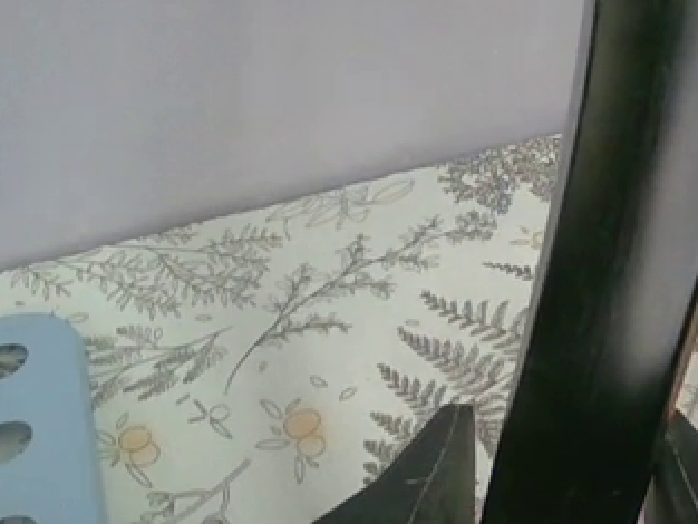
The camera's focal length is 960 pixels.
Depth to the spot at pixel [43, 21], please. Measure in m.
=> Seen from the camera, the spot at pixel [43, 21] lies at a depth of 0.345 m.
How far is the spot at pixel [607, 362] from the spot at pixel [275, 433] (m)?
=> The real-world distance between the spot at pixel [607, 362] and the spot at pixel [275, 433] is approximately 0.268 m.
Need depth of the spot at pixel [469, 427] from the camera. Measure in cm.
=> The spot at pixel [469, 427] has a depth from the camera of 13.6 cm.
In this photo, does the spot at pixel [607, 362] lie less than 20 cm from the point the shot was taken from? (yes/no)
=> yes
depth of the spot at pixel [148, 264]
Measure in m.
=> The spot at pixel [148, 264] is at a depth of 0.413 m.
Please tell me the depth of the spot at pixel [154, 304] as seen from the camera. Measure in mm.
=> Relative to the camera, the spot at pixel [154, 304] sits at a depth of 400 mm.
